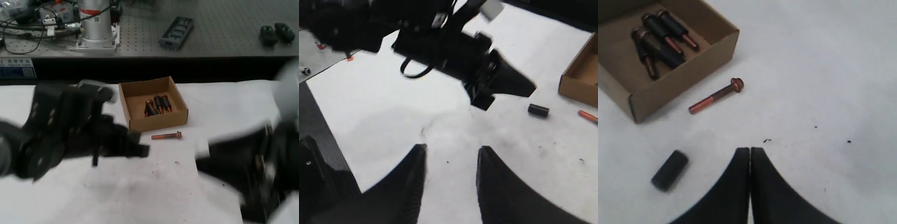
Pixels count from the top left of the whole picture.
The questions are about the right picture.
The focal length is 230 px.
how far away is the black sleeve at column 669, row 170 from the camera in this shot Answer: About 0.221 m.
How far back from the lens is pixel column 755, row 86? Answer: About 0.312 m.
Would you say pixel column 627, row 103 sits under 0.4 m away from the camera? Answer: Yes.
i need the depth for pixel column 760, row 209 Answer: About 0.069 m.
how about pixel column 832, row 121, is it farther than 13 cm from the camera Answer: Yes.
